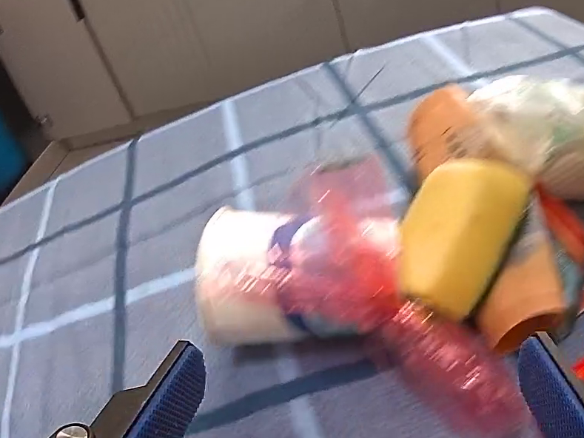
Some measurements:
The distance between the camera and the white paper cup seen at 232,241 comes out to 7.6 inches.
